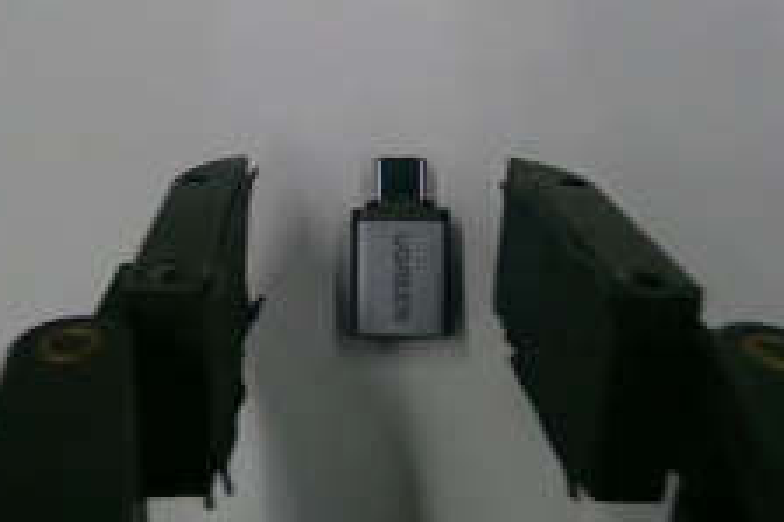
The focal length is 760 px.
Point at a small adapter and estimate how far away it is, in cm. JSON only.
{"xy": [400, 222], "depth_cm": 10.9}
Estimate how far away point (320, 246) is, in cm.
11.6
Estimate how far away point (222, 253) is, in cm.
7.7
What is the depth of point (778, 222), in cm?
11.1
